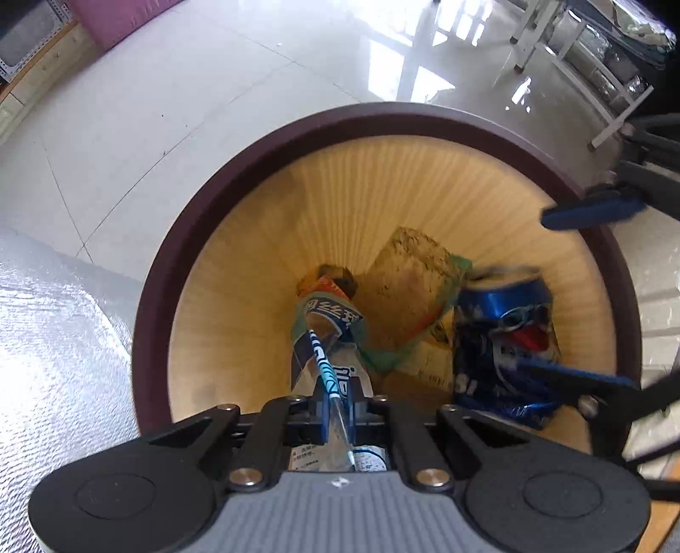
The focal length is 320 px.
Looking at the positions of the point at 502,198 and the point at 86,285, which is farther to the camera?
the point at 86,285

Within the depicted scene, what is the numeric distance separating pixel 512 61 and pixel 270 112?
2.922 feet

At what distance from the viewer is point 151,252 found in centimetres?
65.5

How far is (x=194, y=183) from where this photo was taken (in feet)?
2.224

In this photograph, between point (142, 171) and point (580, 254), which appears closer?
point (580, 254)

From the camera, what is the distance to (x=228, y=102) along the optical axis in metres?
0.710

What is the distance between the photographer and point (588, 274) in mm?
145

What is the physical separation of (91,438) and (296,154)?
0.228m

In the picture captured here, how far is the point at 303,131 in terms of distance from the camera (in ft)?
0.409

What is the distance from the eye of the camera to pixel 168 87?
2.361ft

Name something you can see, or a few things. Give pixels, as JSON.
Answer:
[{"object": "crinkled blue-and-white plastic wrapper", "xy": [327, 373]}]

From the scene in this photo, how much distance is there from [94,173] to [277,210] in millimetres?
966

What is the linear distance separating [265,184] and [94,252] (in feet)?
2.695

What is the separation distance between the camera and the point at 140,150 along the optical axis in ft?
2.260

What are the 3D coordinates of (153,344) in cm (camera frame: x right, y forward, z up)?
(-7.8, 11.4, -1.5)

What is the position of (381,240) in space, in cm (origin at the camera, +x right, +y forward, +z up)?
(2.6, 21.0, 4.6)

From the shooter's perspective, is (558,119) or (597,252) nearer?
(597,252)

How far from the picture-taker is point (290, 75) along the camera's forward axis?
72.5 centimetres
